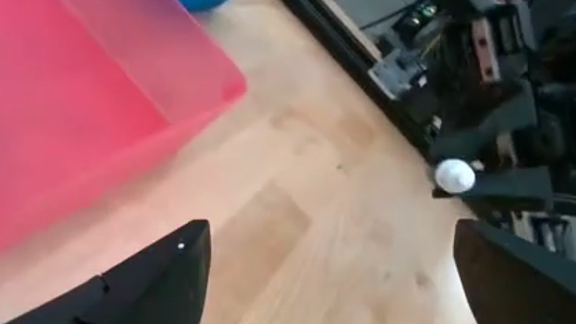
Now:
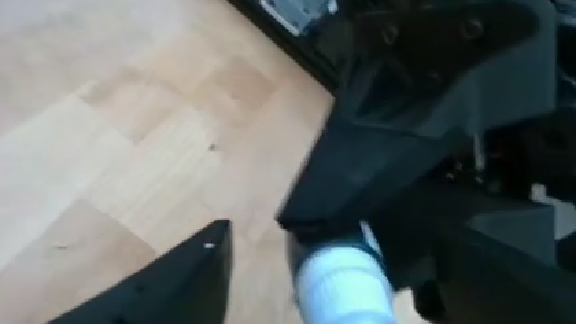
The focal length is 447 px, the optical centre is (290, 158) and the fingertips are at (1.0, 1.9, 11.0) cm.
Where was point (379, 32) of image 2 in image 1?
[457, 100]
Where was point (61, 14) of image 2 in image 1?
[252, 68]
